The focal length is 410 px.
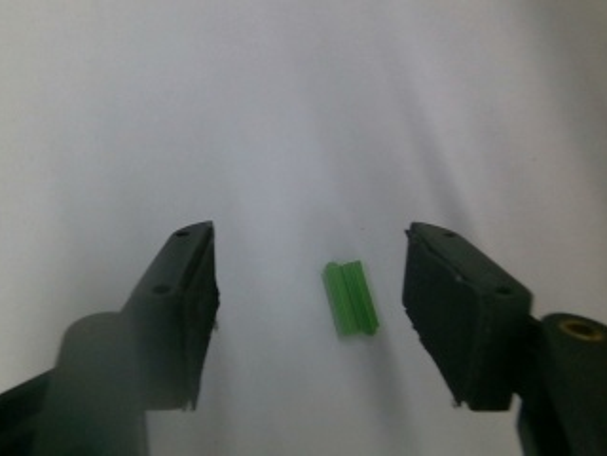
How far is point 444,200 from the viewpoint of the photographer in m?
0.154

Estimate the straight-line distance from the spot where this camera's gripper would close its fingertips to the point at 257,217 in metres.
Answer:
0.045

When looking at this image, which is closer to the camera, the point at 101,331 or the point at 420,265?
the point at 101,331

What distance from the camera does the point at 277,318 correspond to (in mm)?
147

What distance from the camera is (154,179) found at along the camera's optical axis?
15.4cm

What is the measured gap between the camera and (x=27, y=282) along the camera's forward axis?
5.81 inches

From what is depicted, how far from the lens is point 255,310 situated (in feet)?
0.483

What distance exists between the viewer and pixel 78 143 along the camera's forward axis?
156 mm

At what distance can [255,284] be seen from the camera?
14.9 cm

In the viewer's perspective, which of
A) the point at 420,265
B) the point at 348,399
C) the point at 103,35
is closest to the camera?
the point at 420,265

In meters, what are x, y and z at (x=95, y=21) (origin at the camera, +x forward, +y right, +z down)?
(0.164, -0.087, -0.086)

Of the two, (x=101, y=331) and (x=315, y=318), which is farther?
(x=315, y=318)

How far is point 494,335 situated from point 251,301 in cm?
9.2

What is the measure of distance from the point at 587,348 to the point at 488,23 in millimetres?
142

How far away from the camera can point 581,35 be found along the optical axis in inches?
6.44

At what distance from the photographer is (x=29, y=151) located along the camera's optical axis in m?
0.155

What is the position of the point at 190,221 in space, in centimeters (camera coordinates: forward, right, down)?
(15.2, -4.2, -0.2)

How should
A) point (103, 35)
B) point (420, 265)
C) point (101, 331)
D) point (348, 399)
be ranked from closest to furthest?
1. point (101, 331)
2. point (420, 265)
3. point (348, 399)
4. point (103, 35)

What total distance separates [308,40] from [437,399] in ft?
0.462

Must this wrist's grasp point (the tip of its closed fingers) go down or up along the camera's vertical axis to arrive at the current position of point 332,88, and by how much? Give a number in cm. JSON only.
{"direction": "up", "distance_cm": 6.0}

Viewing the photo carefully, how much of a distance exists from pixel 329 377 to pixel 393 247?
51mm

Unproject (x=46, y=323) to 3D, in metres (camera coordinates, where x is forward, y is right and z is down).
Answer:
(0.145, -0.095, 0.036)

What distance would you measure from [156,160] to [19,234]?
60mm

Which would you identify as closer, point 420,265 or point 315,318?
point 420,265

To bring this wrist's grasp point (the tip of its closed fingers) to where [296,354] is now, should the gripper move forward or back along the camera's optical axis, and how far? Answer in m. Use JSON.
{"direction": "forward", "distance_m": 0.032}

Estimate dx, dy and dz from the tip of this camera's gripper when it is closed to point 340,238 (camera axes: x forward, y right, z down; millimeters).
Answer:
(39, 12, -2)

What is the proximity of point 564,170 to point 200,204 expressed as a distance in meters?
0.134
